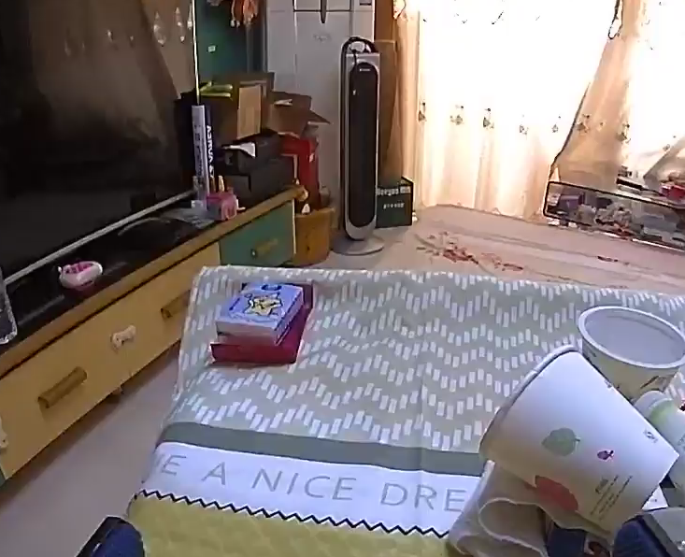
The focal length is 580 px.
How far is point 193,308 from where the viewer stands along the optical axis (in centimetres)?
54.8

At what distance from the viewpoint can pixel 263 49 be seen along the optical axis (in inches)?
99.34

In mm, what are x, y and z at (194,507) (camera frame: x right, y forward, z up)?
(-91, 319, -135)

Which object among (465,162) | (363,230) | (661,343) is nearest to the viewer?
(661,343)

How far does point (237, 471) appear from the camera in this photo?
1.149 ft

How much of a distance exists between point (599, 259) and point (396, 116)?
1306 mm

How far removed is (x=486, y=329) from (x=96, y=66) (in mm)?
1605

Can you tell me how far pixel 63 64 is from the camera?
1496 millimetres

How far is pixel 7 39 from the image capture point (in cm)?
127.9

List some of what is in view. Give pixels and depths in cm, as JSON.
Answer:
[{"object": "crumpled tissue", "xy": [506, 542], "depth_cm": 27.0}]

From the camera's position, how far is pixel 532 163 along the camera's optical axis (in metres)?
2.846

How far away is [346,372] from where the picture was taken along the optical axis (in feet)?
1.479

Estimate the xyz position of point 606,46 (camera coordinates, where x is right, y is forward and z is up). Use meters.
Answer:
(1.272, 2.488, 1.202)

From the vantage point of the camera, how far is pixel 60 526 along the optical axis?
1171mm

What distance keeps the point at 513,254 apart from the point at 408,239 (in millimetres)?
420

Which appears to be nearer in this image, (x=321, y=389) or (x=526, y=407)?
(x=526, y=407)

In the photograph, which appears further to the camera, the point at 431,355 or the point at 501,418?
the point at 431,355

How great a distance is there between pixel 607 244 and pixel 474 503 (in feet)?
7.634
